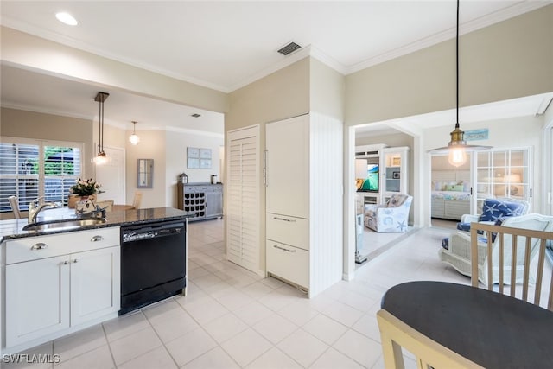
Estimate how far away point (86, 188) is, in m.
2.715
